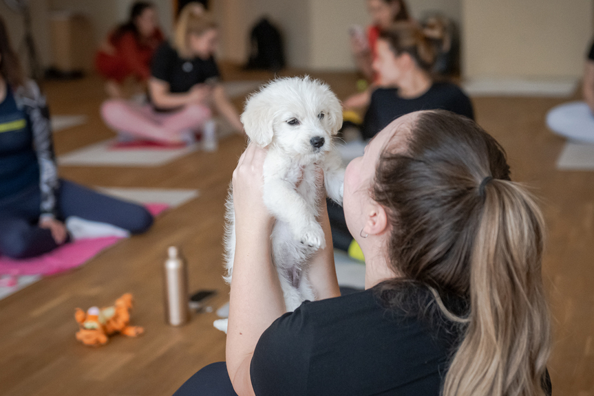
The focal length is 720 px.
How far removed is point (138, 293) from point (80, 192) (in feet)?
2.75

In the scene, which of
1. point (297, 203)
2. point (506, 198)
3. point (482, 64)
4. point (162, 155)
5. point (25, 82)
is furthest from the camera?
point (482, 64)

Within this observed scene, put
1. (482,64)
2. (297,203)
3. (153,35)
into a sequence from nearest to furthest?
(297,203), (153,35), (482,64)

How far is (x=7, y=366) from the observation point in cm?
222

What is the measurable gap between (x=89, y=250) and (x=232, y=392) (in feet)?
6.81

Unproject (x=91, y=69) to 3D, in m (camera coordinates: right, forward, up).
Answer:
(-3.02, 10.53, 1.90)

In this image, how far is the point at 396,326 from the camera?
947 millimetres

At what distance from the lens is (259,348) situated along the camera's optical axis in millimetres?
1005

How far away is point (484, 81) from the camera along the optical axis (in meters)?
8.88

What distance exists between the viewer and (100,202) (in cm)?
337

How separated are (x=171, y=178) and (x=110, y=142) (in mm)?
1402

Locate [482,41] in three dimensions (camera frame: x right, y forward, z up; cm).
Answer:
(239, 916, 202)

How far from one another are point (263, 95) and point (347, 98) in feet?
19.5

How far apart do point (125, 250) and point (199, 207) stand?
2.31 feet

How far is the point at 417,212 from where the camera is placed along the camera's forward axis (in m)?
0.96

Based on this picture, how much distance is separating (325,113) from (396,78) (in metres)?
2.04

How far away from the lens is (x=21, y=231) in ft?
9.94

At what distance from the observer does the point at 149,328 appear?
249 centimetres

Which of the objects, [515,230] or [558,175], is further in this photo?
[558,175]

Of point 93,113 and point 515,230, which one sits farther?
point 93,113

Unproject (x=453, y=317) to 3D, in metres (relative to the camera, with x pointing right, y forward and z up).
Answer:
(0.21, 0.96, -0.16)

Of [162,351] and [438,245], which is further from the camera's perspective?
[162,351]

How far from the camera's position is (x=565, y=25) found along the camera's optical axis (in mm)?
8710
